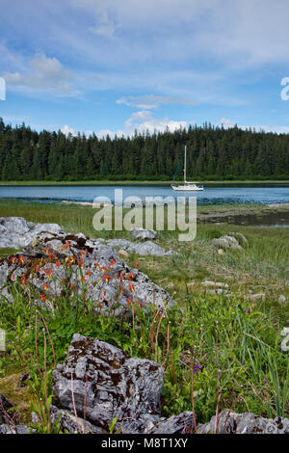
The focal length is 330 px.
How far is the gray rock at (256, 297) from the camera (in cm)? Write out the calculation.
Endpoints: (245, 298), (265, 295)
Physical size ≈ 37.7 cm
Size in pixels = √((265 - 245)² + (298 - 295)²) = 20 px
Distance from the camera = focal length · physical size / size in pixels = 330 · 37.7 / 20 = 622.1 cm
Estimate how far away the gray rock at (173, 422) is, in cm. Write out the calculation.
Endpoints: (152, 429), (194, 428)
Physical size ≈ 29.7 cm
Size in pixels = √((194 - 152)² + (429 - 428)²) = 42 px
Distance from the camera = focal length · physical size / size in pixels = 330 · 29.7 / 42 = 233.4 cm
